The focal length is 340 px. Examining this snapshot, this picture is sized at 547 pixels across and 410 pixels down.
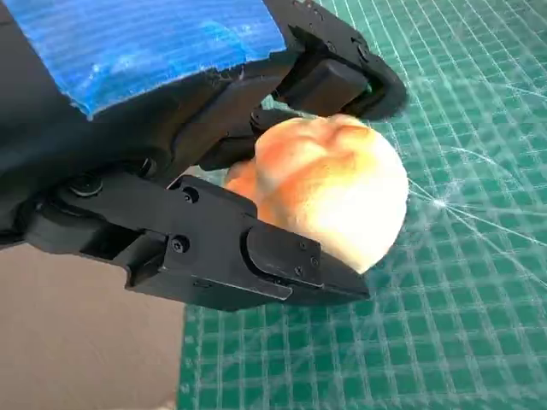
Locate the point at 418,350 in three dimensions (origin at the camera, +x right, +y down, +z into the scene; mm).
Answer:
(54, 53, 122)

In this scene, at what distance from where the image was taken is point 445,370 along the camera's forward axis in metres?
0.117

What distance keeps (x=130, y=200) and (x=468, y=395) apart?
12.4 centimetres

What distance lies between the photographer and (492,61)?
184mm

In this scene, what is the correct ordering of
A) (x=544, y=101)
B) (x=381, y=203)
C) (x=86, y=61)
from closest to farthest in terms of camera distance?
1. (x=86, y=61)
2. (x=381, y=203)
3. (x=544, y=101)

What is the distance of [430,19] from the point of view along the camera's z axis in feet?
0.706

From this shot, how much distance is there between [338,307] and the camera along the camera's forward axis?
13.8 centimetres

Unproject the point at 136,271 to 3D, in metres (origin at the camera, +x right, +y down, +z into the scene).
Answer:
(-0.030, 0.014, 0.074)

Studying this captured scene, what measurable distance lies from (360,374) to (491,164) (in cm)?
11.1

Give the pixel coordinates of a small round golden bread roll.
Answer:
(328,187)

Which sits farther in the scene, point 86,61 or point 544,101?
point 544,101

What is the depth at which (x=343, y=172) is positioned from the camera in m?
0.112

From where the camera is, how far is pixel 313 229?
0.109 meters

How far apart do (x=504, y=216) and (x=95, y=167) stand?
15.2 cm

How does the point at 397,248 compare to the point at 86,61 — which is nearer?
the point at 86,61

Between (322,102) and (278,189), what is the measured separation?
0.039 meters

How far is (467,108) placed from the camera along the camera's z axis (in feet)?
0.565

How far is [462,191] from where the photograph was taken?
5.88 inches
